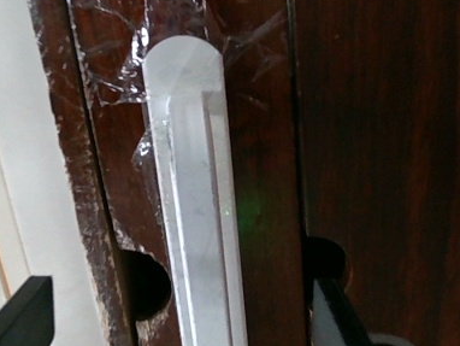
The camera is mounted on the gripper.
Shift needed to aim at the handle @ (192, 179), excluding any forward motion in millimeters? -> right 5; up 31
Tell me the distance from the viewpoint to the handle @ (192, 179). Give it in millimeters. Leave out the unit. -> 159
